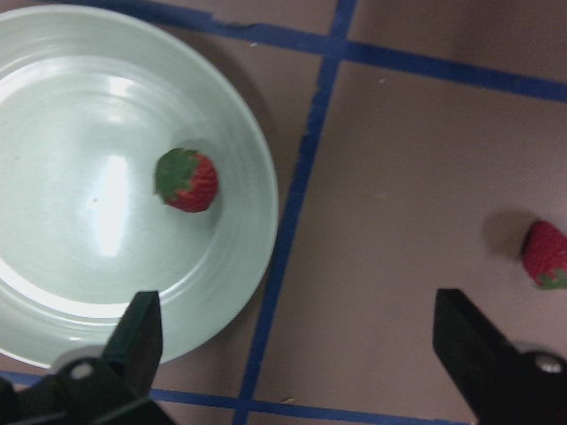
Operator: Poking the plate located at (68,98) so it moves away from the image's vertical centre line: left or right side?
Robot: Right
Operator: If a printed copy of the photo were rotated by 180 degrees once, where would the strawberry located at (185,174) be, right or left?
Robot: Right
